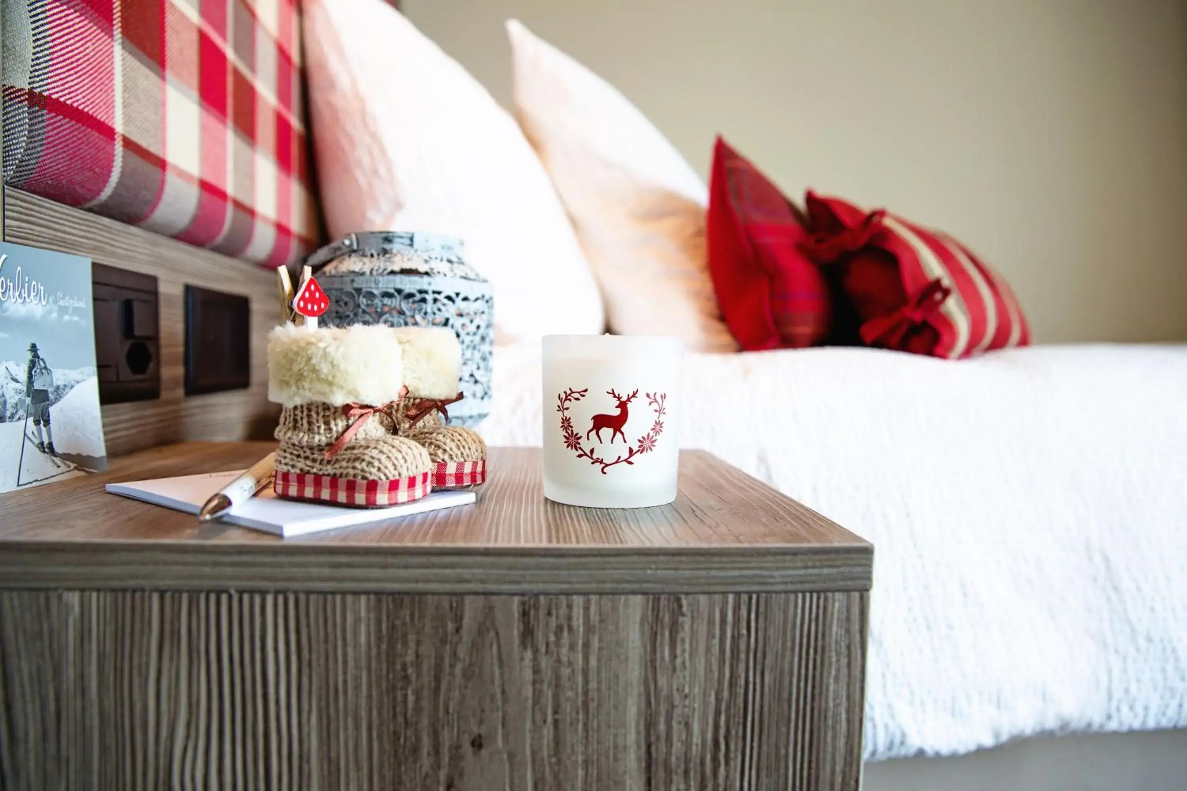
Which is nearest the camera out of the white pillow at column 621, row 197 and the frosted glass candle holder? Comparing the white pillow at column 621, row 197 and the frosted glass candle holder, the smaller distance from the camera belongs to the frosted glass candle holder.
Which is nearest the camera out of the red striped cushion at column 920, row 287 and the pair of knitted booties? Comparing the red striped cushion at column 920, row 287 and the pair of knitted booties, the smaller distance from the camera belongs to the pair of knitted booties.
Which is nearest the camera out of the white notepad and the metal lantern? Comparing the white notepad and the metal lantern, the smaller distance from the camera belongs to the white notepad.
